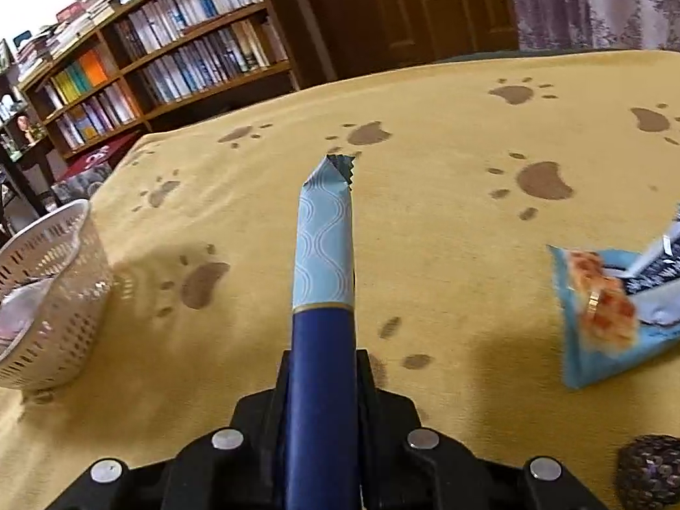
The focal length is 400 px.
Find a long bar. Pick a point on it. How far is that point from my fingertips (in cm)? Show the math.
Where the fingertips would meet: at (328, 370), depth: about 12.9 cm
Long bar: at (321, 325), depth: about 9.6 cm
Forward = object depth - fingertip depth = 9.6 - 12.9 = -3.3 cm
Right of the fingertips: about -0.2 cm
Down from the fingertips: about -2.1 cm
Straight-line distance = sqrt(forward^2 + right^2 + down^2) = sqrt((-3.3)^2 + (-0.2)^2 + (-2.1)^2) = 3.9 cm
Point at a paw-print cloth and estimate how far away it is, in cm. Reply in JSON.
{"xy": [457, 143], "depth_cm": 29.5}
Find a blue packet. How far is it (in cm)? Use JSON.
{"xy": [652, 294], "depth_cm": 12.4}
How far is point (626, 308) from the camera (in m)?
0.133
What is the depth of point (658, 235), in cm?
17.3
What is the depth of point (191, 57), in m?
1.488
